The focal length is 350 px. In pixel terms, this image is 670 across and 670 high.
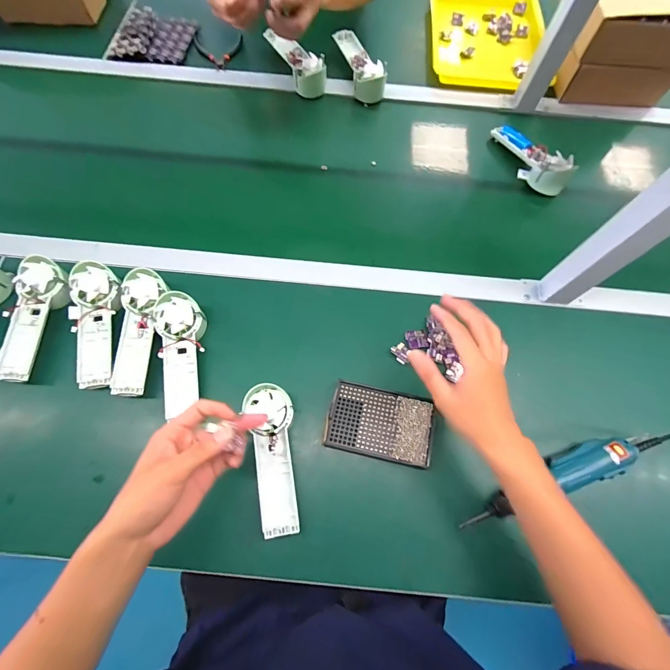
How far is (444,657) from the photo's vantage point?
0.317 m

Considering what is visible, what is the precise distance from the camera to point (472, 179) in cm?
73.4

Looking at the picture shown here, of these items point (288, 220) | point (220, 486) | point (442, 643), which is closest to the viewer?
point (442, 643)

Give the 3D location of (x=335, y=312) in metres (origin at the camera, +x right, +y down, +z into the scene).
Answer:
(0.001, -0.034, 0.540)

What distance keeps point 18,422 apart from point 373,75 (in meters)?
0.837

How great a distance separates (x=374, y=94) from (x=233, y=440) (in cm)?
70.0

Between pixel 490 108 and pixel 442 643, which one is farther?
pixel 490 108

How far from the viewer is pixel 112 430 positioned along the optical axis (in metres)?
0.584

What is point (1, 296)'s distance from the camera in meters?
0.530

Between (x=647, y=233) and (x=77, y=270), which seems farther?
(x=77, y=270)

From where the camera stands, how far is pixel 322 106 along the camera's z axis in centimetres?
74.1

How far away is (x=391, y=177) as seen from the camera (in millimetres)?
815

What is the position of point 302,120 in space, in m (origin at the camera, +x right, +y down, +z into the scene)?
(-0.072, -0.475, 0.777)

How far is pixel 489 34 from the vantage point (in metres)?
0.781

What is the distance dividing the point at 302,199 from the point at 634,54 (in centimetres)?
70.3

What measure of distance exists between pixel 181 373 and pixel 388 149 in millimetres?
636

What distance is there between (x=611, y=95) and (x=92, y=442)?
1.164 meters

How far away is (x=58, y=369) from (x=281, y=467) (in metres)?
0.360

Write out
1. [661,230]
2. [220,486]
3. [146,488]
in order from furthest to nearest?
[220,486] > [661,230] > [146,488]

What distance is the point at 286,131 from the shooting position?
0.804 metres

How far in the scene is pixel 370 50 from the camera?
3.051 ft

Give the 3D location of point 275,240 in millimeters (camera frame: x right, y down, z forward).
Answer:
(-171, -270, 1005)

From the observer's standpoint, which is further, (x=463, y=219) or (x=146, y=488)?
(x=463, y=219)
